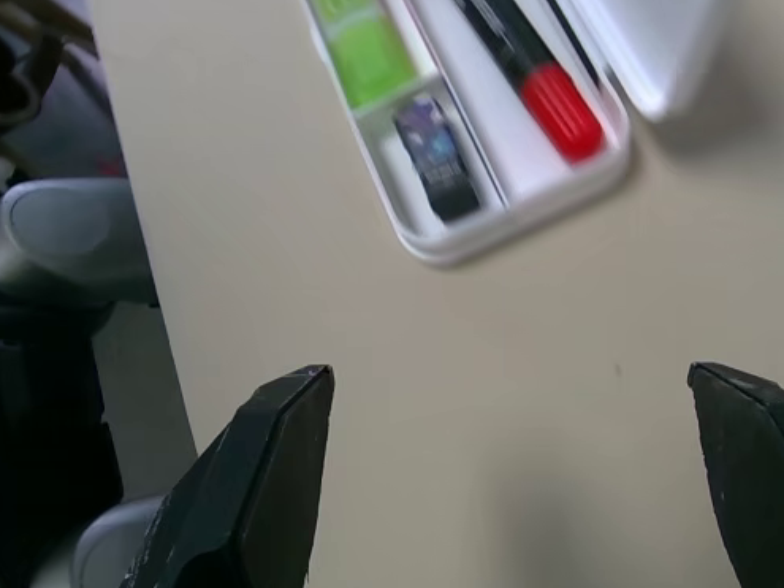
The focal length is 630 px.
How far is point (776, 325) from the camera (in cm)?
18.5
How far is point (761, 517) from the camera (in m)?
0.092
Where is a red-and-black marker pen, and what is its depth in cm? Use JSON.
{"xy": [545, 89], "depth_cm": 21.1}
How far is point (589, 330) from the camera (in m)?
0.198
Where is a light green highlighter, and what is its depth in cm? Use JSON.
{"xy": [369, 54], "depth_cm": 23.3}
